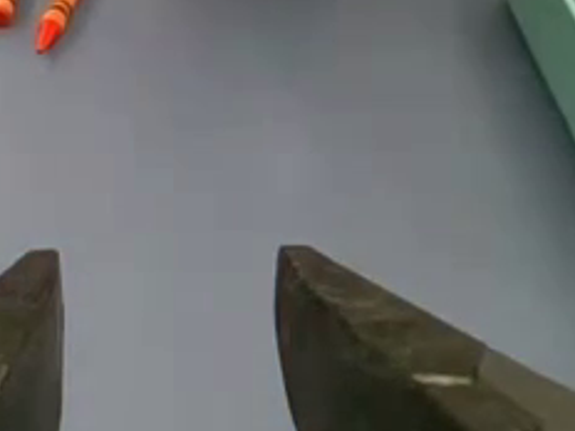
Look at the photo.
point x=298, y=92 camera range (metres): 0.268
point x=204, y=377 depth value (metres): 0.202
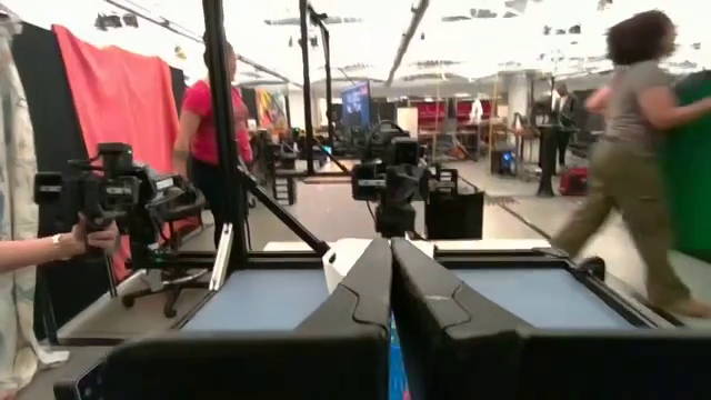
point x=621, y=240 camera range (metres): 3.292
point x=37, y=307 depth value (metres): 1.939
